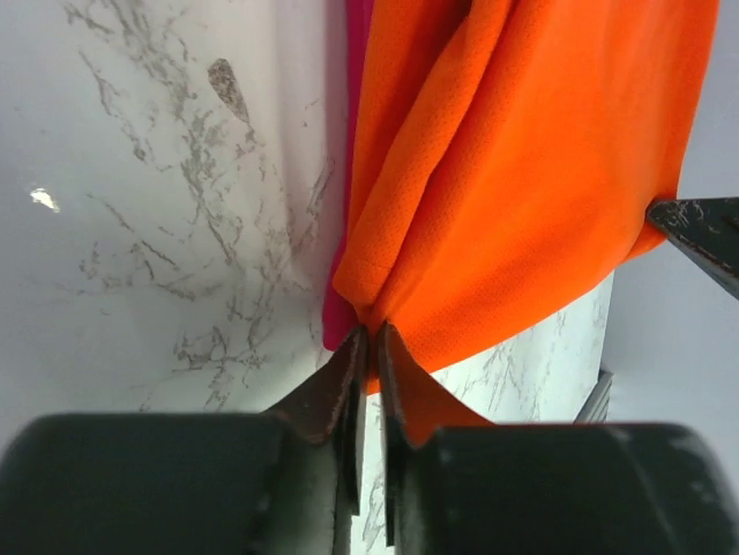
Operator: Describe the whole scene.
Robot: A dark gripper at the bottom pinches the corner of a bright orange fabric, with a strip of pink material showing along its left side. Another dark tip touches the fabric at the right. The surface beneath is white with grey marble-like veins.
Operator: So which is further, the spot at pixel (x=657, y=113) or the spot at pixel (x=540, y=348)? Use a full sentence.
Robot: Depth comparison of the spot at pixel (x=657, y=113) and the spot at pixel (x=540, y=348): the farther is the spot at pixel (x=540, y=348).
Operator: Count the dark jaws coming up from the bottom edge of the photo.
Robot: Two jaws
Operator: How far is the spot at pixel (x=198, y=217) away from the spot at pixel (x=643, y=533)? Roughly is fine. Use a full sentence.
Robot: The straight-line distance between the spot at pixel (x=198, y=217) and the spot at pixel (x=643, y=533) is 0.11 m.
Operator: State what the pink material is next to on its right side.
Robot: The pink material is next to the orange fabric, which partly covers it.
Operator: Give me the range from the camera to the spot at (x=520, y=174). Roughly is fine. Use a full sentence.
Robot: Looking through the camera, the spot at (x=520, y=174) is about 0.19 m away.
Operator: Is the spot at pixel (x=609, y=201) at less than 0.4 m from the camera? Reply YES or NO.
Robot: YES
